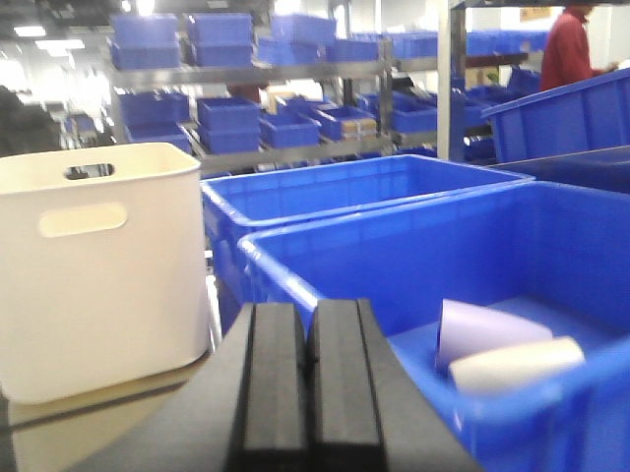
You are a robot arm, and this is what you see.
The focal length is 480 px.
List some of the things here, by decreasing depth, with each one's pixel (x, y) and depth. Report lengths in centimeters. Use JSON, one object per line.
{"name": "blue plastic bin", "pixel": [240, 140], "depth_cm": 260.7}
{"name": "blue plastic bin", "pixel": [163, 56], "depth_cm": 239.0}
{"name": "blue plastic bin", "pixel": [204, 55], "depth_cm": 238.9}
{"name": "blue plastic bin", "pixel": [235, 207], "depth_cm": 82.5}
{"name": "blue plastic bin", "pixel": [592, 114], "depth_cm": 79.7}
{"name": "blue plastic bin", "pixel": [557, 256], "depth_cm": 61.9}
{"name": "beige plastic bin", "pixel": [102, 264], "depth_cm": 48.6}
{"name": "white cylindrical object", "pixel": [496, 371], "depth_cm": 40.6}

